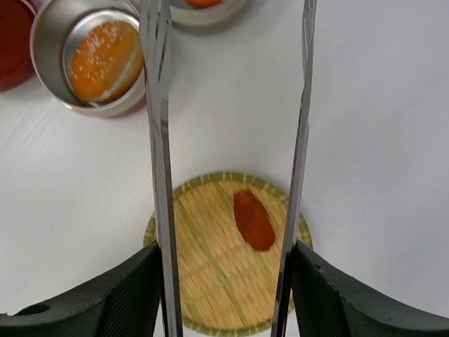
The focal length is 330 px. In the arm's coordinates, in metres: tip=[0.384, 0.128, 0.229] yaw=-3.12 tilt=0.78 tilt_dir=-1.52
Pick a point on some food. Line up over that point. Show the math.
Food: at (253, 224)
Going straight down, the gripper lands at: (232, 201)
Error right in the image ≈ 0.022 m
Error up in the image ≈ -0.022 m
Image right, in the arm's axes = (cos(yaw), sin(yaw)) = (cos(-3.12), sin(-3.12)) = (-1.000, -0.022)
Image up, in the arm's axes = (-sin(yaw), cos(yaw)) = (0.022, -1.000)
Move = error right × image right + error up × image up = 0.022 × (-1.000, -0.022) + (-0.022) × (0.022, -1.000) = (-0.022, 0.022) m
Goal = tip + move = (0.384, 0.128) + (-0.022, 0.022) = (0.362, 0.150) m
Distance to move = √((-0.022)² + 0.022²) = 0.031 m
Lined up already (within 0.02 m)? 0.031 ≥ 0.02, so no
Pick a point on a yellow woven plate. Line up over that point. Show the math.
Yellow woven plate: at (227, 279)
Going straight down, the gripper lands at: (232, 201)
Error right in the image ≈ -0.005 m
Error up in the image ≈ -0.087 m
Image right, in the arm's axes = (cos(yaw), sin(yaw)) = (cos(-3.12), sin(-3.12)) = (-1.000, -0.022)
Image up, in the arm's axes = (-sin(yaw), cos(yaw)) = (0.022, -1.000)
Move = error right × image right + error up × image up = -0.005 × (-1.000, -0.022) + (-0.087) × (0.022, -1.000) = (0.003, 0.087) m
Goal = tip + move = (0.384, 0.128) + (0.003, 0.087) = (0.387, 0.215) m
Distance to move = √(0.003² + 0.087²) = 0.087 m
Lined up already (within 0.02 m)? 0.087 ≥ 0.02, so no
